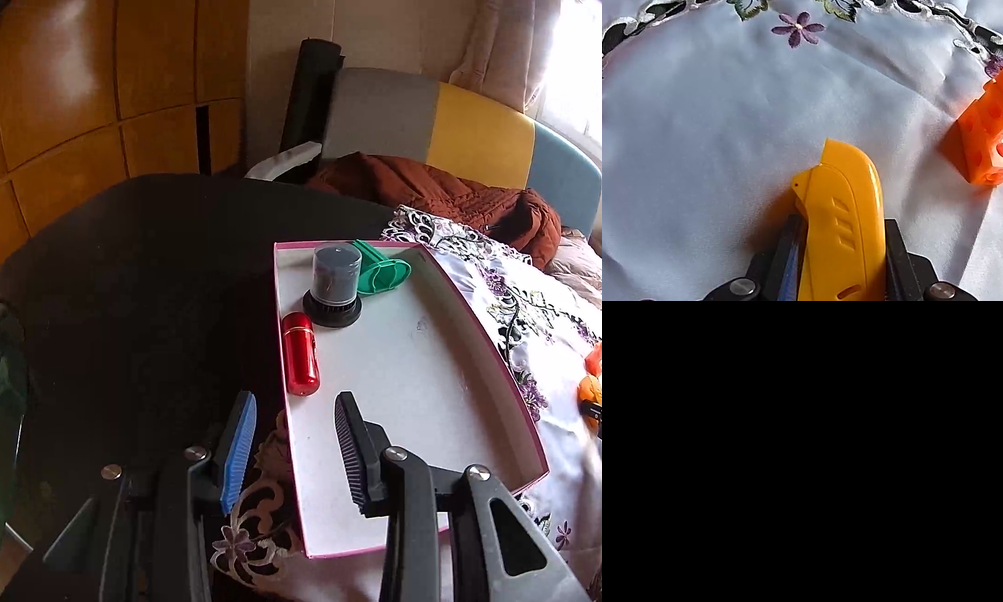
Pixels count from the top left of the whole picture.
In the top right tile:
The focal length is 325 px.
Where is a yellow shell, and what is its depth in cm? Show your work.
Location: (842, 243)
Edge pixels: (805, 242), (884, 240)
Apparent size = sqrt((884 - 805)^2 + (242 - 240)^2) = 79 px
Actual size ≈ 2.6 cm
Distance = focal length * actual size / apparent size = 325 * 2.6 / 79 = 10.7 cm
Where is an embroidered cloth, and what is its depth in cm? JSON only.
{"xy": [683, 117], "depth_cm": 13.1}
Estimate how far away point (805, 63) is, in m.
0.161
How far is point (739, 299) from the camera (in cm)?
7.3
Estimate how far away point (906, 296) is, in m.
0.078
